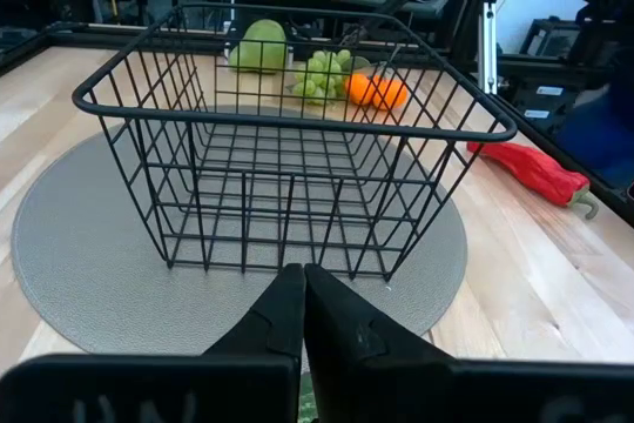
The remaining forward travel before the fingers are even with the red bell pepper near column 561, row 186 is 266 millimeters.
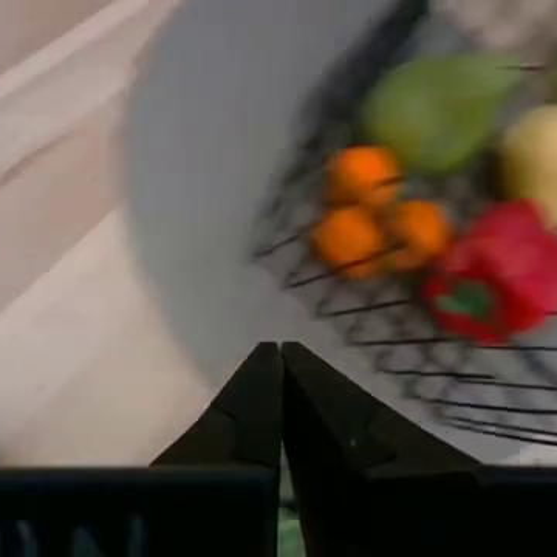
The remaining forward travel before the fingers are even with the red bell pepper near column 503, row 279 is 167 millimeters.
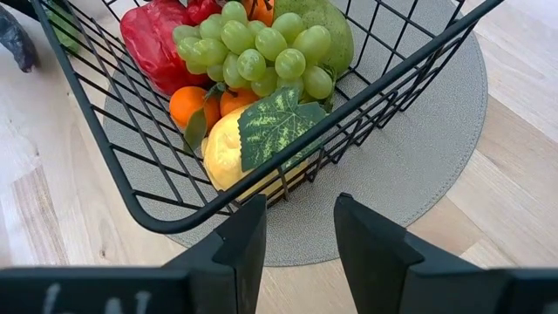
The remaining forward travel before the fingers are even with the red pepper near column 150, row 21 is 169 millimeters.
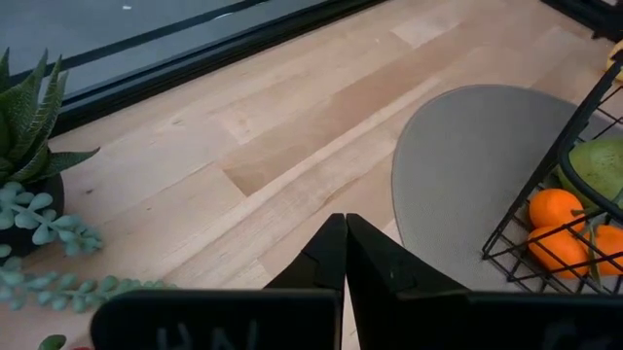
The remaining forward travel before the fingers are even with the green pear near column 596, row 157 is 171 millimeters.
